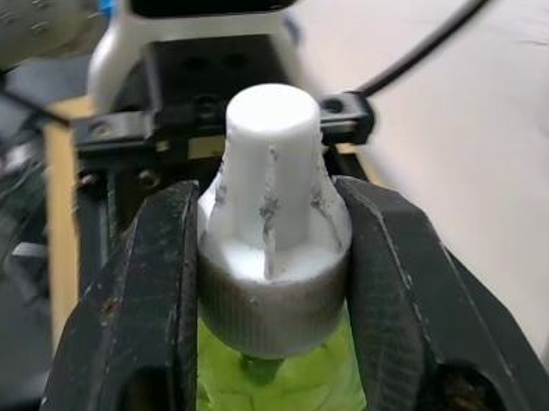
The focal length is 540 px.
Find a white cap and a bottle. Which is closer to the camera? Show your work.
White cap: pixel (274, 224), depth: about 7.9 cm
Bottle: pixel (281, 404), depth: about 9.9 cm
Comparison: 7.9 < 9.9
Answer: white cap
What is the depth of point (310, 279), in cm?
8.0
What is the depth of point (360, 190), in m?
0.088
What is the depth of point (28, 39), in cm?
21.3
